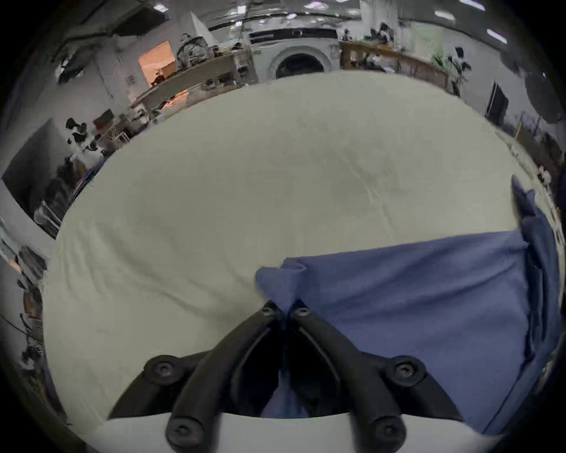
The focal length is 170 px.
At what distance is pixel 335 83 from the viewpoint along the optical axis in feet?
1.119

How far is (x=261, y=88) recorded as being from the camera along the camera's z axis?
1.286 feet

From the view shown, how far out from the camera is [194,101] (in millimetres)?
1073
